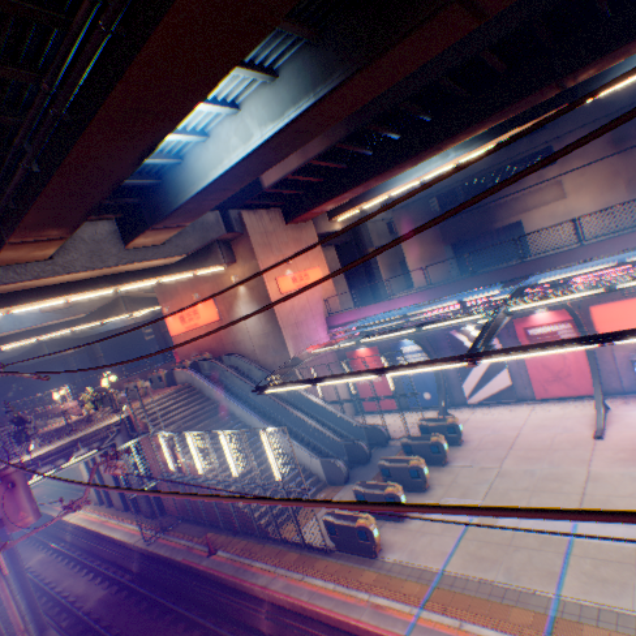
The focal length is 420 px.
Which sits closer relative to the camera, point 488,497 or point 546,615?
point 546,615

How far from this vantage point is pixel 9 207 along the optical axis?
1244 cm

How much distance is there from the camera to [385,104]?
727 inches

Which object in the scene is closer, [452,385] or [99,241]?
[99,241]

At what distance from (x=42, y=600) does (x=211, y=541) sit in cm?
1014

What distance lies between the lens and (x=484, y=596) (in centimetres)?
1088

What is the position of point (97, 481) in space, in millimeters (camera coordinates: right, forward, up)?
(-15127, 27502, -11198)

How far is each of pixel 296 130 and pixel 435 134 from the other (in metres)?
10.5

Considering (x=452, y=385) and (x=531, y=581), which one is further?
(x=452, y=385)

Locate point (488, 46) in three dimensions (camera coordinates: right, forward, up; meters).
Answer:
(6.11, 15.71, 9.80)

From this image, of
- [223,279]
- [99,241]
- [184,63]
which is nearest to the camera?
[184,63]

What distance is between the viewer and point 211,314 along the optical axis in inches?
1145

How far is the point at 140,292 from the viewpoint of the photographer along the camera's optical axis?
34435mm

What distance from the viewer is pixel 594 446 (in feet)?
53.1

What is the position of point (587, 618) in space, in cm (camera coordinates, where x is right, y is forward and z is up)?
(608, 947, -683)

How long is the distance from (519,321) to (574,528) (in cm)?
1099

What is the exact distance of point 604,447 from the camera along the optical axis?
15904mm

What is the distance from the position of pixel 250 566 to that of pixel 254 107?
52.6 ft

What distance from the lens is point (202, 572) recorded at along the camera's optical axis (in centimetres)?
1631

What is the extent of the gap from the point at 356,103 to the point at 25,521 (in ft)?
48.6

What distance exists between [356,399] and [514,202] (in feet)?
87.8

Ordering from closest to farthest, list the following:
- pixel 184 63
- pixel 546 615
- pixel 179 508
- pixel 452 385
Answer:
1. pixel 184 63
2. pixel 546 615
3. pixel 179 508
4. pixel 452 385

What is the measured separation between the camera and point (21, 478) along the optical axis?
417 inches
